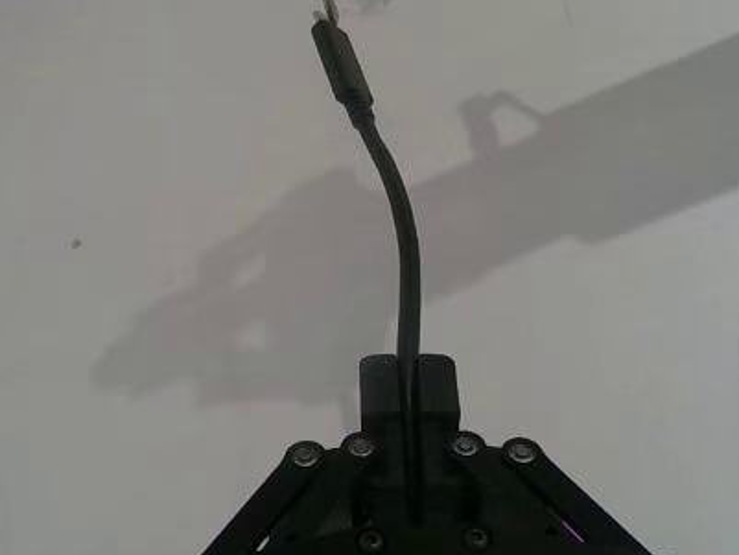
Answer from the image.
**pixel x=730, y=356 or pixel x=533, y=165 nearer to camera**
Pixel x=730, y=356.

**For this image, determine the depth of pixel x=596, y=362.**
251 mm.

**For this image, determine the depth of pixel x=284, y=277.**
313 mm.

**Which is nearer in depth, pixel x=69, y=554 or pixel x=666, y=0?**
Pixel x=69, y=554.

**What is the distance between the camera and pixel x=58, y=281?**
349 mm.

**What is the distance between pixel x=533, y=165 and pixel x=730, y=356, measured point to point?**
114 mm.

